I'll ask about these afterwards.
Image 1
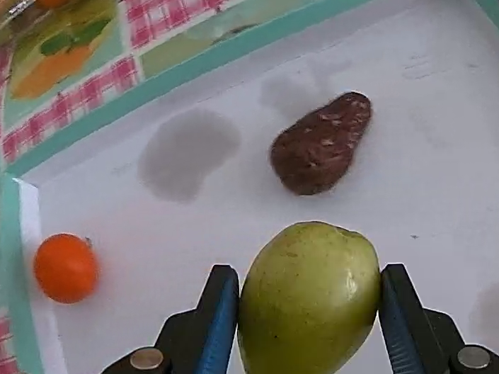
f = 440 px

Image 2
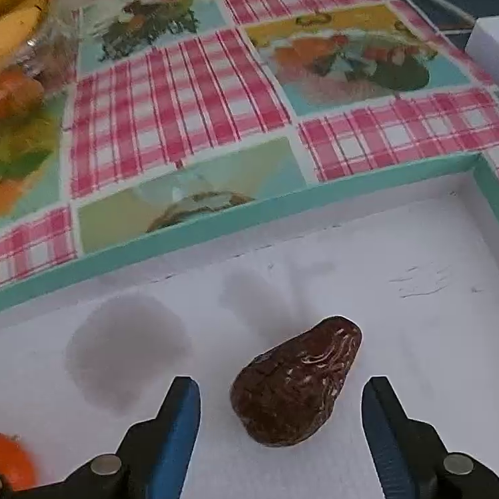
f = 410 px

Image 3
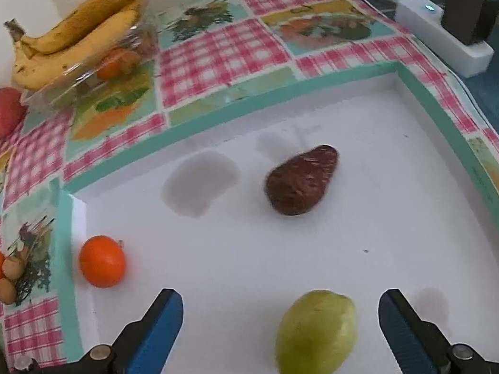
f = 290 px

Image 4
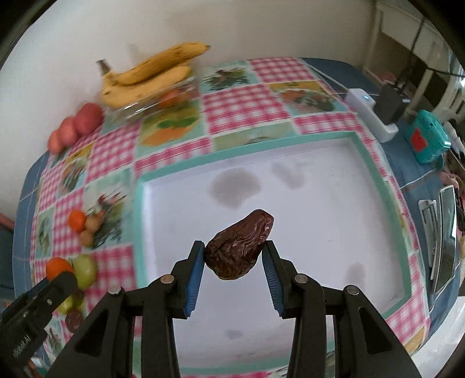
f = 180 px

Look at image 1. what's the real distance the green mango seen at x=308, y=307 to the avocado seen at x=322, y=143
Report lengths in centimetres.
about 9.0 centimetres

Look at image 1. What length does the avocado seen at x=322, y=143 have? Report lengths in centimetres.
about 5.3 centimetres

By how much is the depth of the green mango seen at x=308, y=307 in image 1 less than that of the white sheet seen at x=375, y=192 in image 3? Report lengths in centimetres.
8.0 centimetres

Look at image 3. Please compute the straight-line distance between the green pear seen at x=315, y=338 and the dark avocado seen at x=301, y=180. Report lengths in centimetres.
about 8.5 centimetres

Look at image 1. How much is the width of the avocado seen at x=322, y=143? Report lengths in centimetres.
about 3.0 centimetres

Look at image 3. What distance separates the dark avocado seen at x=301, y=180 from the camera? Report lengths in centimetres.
about 16.3 centimetres

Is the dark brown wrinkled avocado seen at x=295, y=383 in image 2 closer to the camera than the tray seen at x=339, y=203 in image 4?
yes

